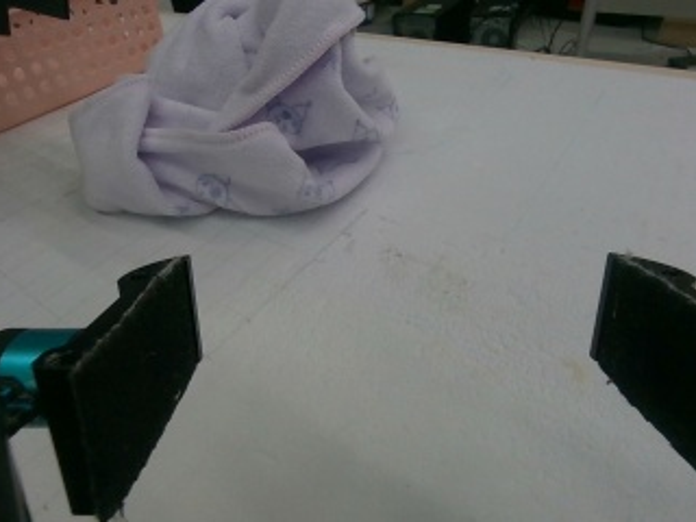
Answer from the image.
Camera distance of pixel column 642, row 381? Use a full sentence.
Measured from the camera, pixel column 642, row 381 is 83 mm away.
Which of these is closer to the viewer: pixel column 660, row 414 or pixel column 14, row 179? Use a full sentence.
Between pixel column 660, row 414 and pixel column 14, row 179, the one closer to the camera is pixel column 660, row 414.
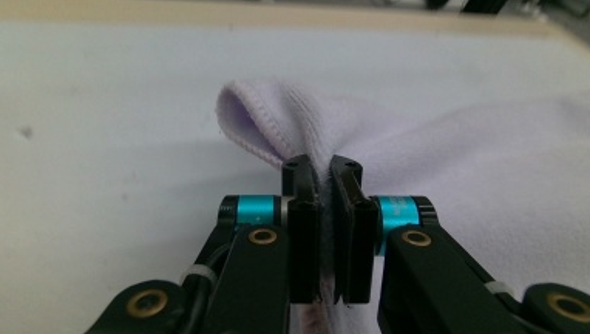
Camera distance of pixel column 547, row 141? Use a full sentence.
Measured from the camera, pixel column 547, row 141 is 244 mm away.
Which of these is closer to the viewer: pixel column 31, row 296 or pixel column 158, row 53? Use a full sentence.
Between pixel column 31, row 296 and pixel column 158, row 53, the one closer to the camera is pixel column 31, row 296.
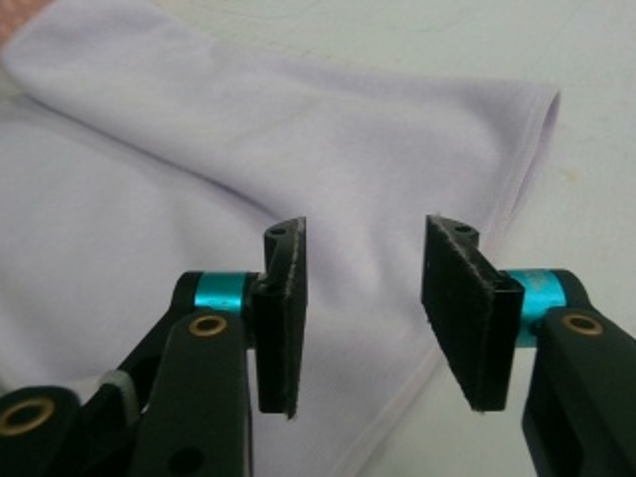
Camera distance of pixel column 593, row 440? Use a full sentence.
Measured from the camera, pixel column 593, row 440 is 51 mm away.
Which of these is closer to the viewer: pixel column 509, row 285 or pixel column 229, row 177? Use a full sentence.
Between pixel column 509, row 285 and pixel column 229, row 177, the one closer to the camera is pixel column 509, row 285.
